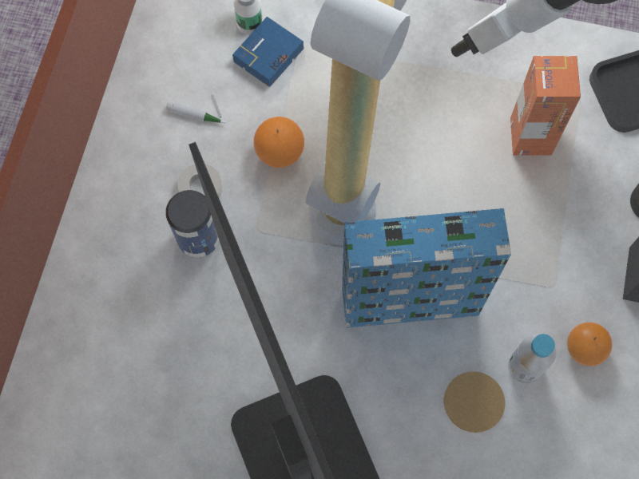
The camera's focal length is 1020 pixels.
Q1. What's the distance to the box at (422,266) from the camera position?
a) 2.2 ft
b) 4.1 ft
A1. b)

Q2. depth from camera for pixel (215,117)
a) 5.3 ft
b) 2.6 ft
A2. a)

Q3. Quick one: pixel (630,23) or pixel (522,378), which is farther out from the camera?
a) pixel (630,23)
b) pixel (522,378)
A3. a)

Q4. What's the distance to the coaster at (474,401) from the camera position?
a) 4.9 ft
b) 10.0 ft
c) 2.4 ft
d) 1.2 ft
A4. a)

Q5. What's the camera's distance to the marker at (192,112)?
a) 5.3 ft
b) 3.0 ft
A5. a)

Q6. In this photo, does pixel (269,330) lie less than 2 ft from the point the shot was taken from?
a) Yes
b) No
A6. b)

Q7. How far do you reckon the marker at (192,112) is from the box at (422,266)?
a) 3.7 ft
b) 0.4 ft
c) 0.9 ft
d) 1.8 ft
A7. d)

